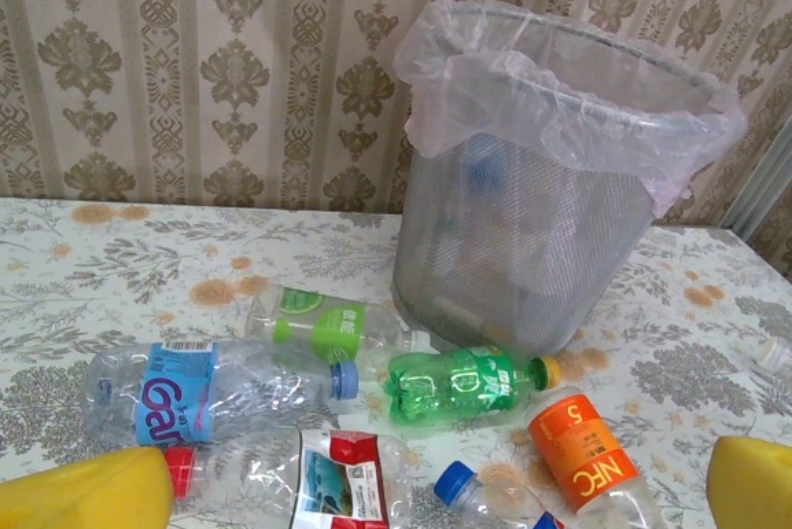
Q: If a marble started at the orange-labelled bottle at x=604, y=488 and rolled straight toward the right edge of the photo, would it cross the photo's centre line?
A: No
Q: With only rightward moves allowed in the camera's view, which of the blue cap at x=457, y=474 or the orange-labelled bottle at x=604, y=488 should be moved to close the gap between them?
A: The blue cap
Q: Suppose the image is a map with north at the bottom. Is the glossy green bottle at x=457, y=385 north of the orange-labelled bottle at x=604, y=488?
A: No
